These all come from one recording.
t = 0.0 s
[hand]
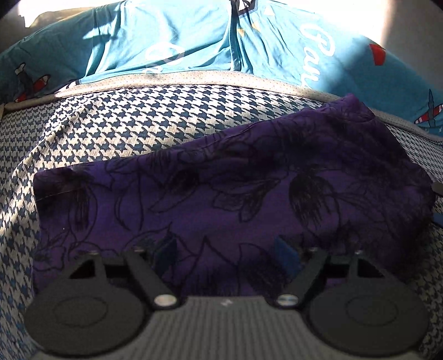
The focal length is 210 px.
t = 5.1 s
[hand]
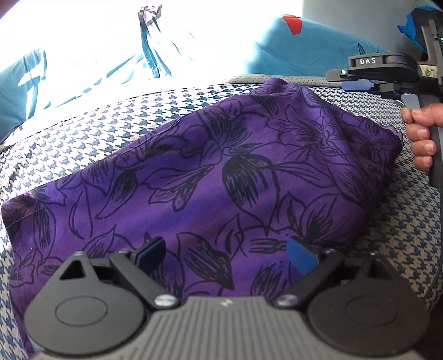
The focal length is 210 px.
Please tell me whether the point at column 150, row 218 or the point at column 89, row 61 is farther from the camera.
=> The point at column 89, row 61
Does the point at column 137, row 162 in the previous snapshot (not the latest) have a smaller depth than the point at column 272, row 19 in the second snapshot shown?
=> Yes
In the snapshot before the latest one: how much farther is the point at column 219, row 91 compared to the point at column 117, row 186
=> 130 millimetres
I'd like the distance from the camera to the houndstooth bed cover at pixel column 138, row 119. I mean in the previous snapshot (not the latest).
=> 262 millimetres
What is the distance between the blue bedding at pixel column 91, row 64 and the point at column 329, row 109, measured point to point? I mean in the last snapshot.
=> 435 millimetres
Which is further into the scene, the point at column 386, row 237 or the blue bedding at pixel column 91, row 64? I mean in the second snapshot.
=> The blue bedding at pixel column 91, row 64
